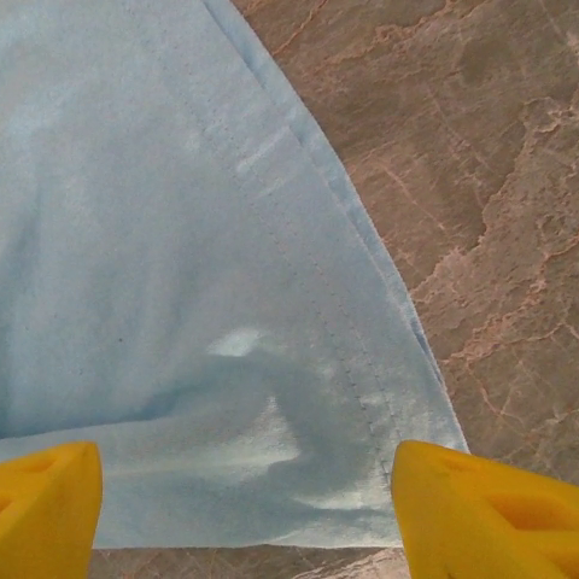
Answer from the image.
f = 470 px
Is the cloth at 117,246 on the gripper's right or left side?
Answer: Easy: left.
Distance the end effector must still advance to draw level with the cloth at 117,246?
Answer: About 7.4 centimetres.
